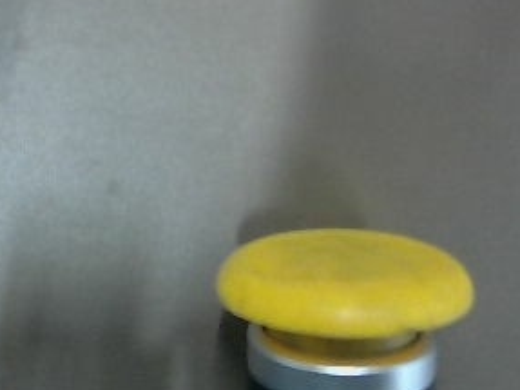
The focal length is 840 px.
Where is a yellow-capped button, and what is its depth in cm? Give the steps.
Pixel: (310, 282)
Endpoints: (218, 283), (471, 283)
Size in pixels = 471 - 218 = 253 px
Actual size ≈ 3.7 cm
Depth = focal length · actual size / size in pixels = 840 · 3.7 / 253 = 12.3 cm
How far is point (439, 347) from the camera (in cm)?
15.3
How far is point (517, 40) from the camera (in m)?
0.143
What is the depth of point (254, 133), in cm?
14.4
